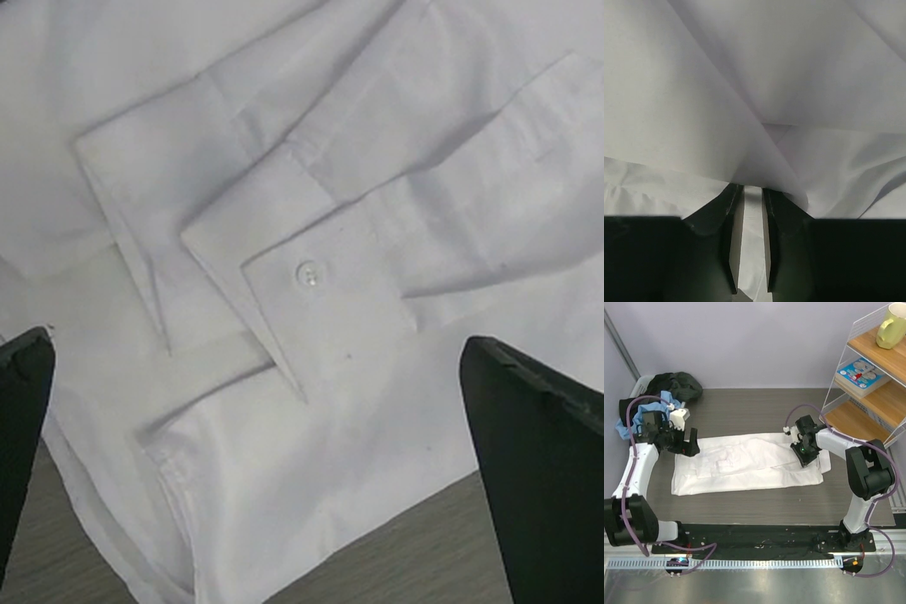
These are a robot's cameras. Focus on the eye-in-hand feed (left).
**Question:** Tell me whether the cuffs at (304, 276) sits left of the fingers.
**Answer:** no

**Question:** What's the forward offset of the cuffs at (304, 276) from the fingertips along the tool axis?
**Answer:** approximately 3.8 in

